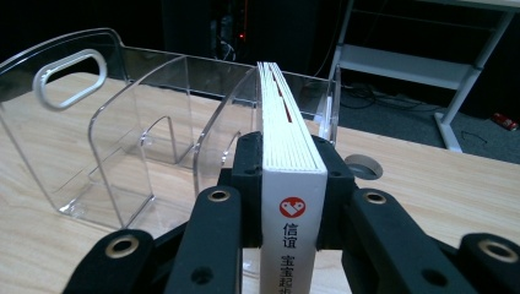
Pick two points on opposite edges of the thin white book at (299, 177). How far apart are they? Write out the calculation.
Physical size: about 1.8 cm
Edge pixels: (263, 177), (326, 177)
Size in the image = 326 - 263 = 63 px
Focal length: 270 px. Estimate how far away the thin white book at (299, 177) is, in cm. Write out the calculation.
Distance from the camera = focal length * physical size / size in the image = 270 * 1.8 / 63 = 7.7 cm
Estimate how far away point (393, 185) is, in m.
0.324
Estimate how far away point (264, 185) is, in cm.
7.4
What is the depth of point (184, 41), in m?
1.384
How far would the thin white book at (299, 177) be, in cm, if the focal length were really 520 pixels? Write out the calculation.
Distance from the camera = focal length * physical size / size in the image = 520 * 1.8 / 63 = 14.9 cm
